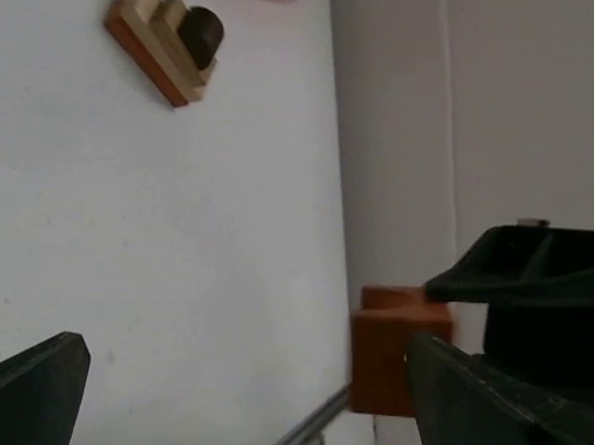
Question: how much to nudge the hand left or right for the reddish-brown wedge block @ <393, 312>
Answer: 4.4 cm to the right

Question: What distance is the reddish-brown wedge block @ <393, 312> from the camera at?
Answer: approx. 16.1 cm

